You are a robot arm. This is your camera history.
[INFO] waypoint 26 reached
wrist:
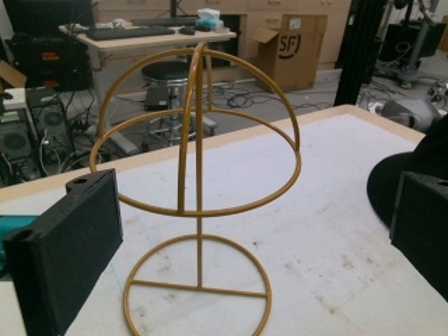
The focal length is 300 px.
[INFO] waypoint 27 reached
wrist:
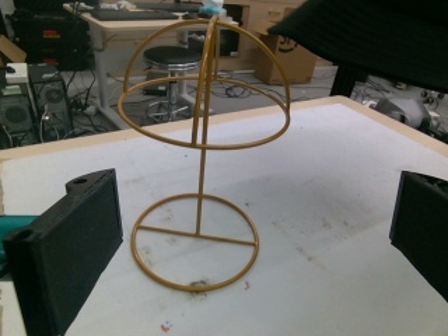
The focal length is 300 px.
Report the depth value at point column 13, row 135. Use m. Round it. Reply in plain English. Estimated at 1.4 metres.
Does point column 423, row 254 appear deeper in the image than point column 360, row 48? Nope
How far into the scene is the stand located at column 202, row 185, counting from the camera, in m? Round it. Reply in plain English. Depth: 0.3 metres.
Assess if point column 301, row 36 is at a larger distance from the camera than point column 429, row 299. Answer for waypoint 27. Nope
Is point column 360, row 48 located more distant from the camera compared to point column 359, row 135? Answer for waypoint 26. Yep
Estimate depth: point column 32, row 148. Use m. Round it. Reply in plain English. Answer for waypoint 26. Point column 32, row 148 sits about 1.4 metres away.
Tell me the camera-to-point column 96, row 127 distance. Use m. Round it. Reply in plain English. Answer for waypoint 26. Looks like 1.9 metres.
